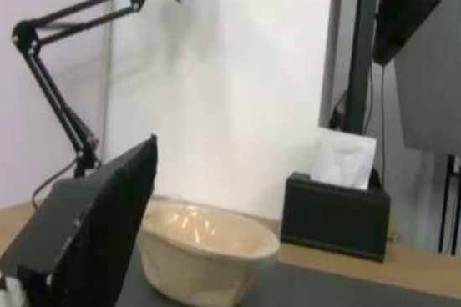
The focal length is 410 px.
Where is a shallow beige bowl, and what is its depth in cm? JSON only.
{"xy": [202, 252], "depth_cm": 43.3}
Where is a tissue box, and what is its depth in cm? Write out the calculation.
Location: (324, 217)
Opposite edges: (284, 206), (387, 226)
Apparent size = √((387 − 284)² + (226 − 206)²) = 105 px
Actual size ≈ 19.7 cm
Distance = focal length × actual size / apparent size = 410 × 19.7 / 105 = 76.9 cm
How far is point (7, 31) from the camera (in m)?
1.017
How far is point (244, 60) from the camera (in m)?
0.962
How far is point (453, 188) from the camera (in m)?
2.866
